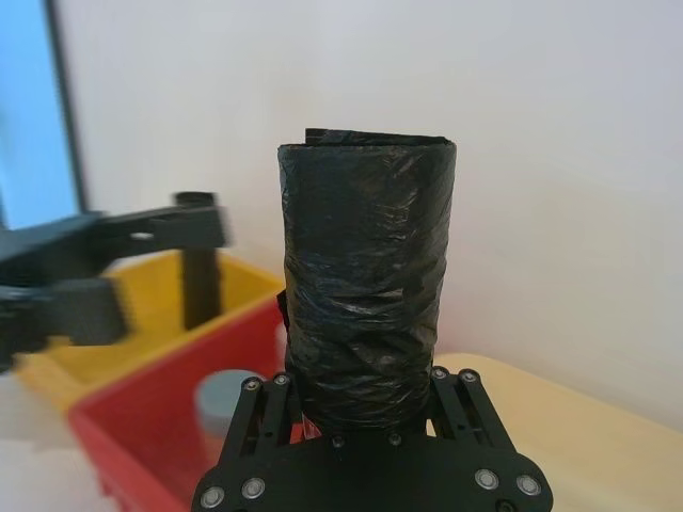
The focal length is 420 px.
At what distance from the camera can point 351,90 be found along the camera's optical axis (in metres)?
0.418

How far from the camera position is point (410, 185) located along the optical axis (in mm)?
97

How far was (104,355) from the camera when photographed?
0.444 m

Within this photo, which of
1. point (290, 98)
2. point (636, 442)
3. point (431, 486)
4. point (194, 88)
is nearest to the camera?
point (431, 486)

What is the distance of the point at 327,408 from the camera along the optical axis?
0.129 metres

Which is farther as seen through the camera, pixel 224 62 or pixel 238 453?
pixel 224 62

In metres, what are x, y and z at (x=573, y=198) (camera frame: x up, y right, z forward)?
(0.043, 0.174, 0.316)

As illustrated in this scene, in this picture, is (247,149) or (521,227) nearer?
(521,227)

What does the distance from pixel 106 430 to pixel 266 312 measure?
6.79 inches

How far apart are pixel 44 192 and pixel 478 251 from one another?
1076 millimetres

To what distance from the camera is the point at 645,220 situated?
0.289m

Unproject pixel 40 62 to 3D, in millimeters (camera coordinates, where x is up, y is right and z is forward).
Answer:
(386, -603, 826)

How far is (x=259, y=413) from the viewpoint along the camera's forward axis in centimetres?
13.9

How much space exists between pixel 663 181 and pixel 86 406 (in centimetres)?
42.1

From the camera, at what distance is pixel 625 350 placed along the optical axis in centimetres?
32.5

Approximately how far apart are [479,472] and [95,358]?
0.452 m

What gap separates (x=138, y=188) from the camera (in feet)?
2.424

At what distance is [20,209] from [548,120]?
1386 mm

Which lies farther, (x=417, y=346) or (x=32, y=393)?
(x=32, y=393)

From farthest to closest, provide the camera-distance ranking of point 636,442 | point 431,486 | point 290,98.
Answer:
1. point 290,98
2. point 636,442
3. point 431,486

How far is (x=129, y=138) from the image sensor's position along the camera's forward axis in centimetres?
71.2

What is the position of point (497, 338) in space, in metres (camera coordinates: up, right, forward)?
(-0.077, 0.145, 0.392)

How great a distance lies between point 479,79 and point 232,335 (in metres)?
0.312
